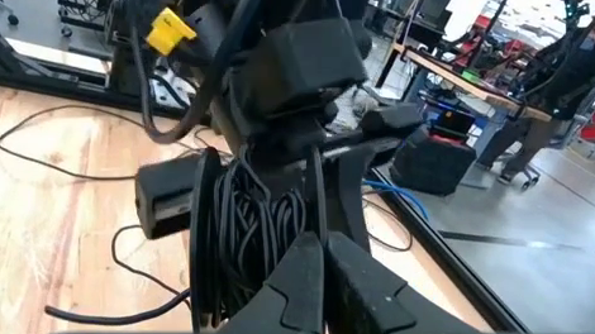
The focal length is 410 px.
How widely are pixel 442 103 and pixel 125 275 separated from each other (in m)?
3.371

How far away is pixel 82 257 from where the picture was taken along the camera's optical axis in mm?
309

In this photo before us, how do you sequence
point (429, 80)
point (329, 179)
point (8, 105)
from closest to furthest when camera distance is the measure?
point (329, 179), point (8, 105), point (429, 80)

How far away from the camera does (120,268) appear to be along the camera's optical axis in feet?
1.033

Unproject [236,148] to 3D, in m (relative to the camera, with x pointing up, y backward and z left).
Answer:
(0.011, -0.246, 0.037)

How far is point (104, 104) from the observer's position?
54.4 cm

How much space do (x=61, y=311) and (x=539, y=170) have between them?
534.0cm

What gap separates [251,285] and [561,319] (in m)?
2.542

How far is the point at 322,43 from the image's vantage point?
0.655 ft

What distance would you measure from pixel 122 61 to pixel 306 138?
408 millimetres

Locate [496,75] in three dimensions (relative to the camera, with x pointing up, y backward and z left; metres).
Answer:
(0.762, -3.486, -1.658)

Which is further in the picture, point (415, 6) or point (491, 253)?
point (415, 6)

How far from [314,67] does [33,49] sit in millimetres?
591

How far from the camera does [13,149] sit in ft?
1.284

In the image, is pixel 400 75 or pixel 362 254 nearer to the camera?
pixel 362 254

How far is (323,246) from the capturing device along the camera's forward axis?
0.303ft

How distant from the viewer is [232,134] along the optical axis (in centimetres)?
24.7

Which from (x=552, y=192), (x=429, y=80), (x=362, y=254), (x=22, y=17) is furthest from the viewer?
(x=552, y=192)

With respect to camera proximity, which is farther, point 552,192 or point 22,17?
point 552,192

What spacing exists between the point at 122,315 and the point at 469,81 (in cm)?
319.9

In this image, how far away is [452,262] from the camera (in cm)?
49.6

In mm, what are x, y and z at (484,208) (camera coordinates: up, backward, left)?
(-315, -3148, -1417)

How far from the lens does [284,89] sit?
0.648 feet
